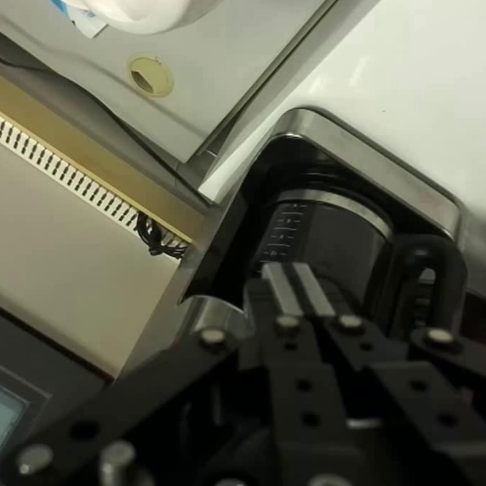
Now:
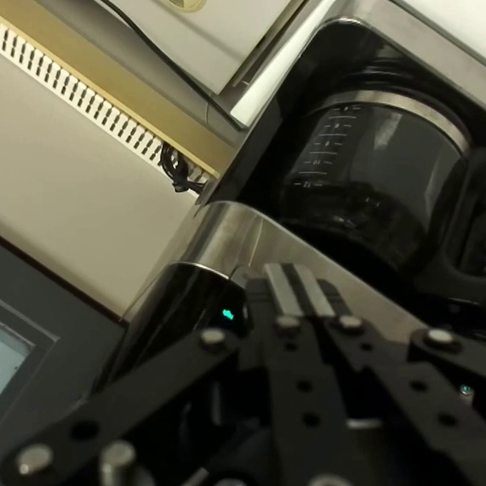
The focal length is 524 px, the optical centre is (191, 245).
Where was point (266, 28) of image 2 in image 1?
[225, 112]
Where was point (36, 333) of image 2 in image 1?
[30, 391]
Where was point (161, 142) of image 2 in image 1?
[137, 211]
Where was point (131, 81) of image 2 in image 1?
[107, 158]
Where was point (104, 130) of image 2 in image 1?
[85, 200]
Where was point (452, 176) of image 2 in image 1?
[379, 259]
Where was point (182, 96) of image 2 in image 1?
[153, 168]
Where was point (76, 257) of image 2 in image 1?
[63, 319]
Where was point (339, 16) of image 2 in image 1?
[286, 132]
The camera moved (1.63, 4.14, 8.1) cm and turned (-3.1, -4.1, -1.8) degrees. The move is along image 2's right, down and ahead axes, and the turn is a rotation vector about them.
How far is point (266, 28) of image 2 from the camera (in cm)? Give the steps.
Same point in image 1: (225, 112)
Lens distortion: small
With the camera's turn undone = (225, 112) rotated by (3.1, 4.1, 1.8) degrees = (268, 82)
Shift in y = 82 - 28 = 54 px
Pixels from centre = 82 - 245 = -163 px
Depth = (focal length * move down - pixels from centre * move ahead) / shift = (524 * 4.14 - (-163) * 8.1) / 54 = (2169.36 - (-1320.3)) / 54 = 3489.66 / 54 = 64.6 cm
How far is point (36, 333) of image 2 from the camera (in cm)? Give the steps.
Same point in image 1: (30, 391)
Lens distortion: small
With the camera's turn undone = (30, 391) rotated by (3.1, 4.1, 1.8) degrees = (68, 354)
Shift in x = 68 - 36 = 32 px
Pixels from centre = 68 - 191 = -123 px
Depth = (focal length * move right - pixels from centre * move ahead) / shift = (524 * 1.63 - (-123) * 8.1) / 32 = (854.12 - (-996.3)) / 32 = 1850.42 / 32 = 57.8 cm
